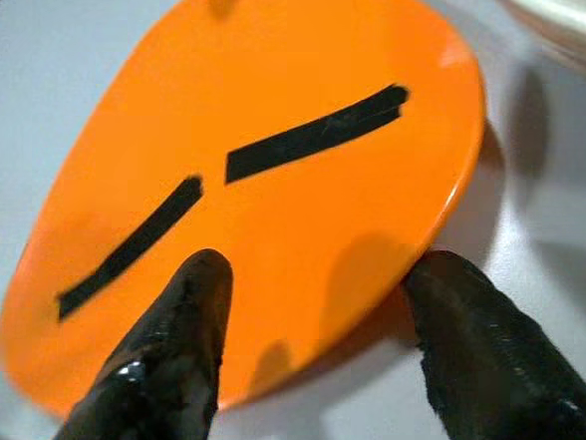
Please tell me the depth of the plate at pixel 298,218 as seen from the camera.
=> 13.3 centimeters
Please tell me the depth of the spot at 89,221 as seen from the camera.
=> 21.5 centimeters
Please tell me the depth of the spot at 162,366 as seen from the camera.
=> 6.2 centimeters
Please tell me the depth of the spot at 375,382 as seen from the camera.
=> 11.4 centimeters
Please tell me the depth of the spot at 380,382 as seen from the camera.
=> 11.3 centimeters
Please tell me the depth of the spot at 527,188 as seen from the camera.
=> 11.6 centimeters
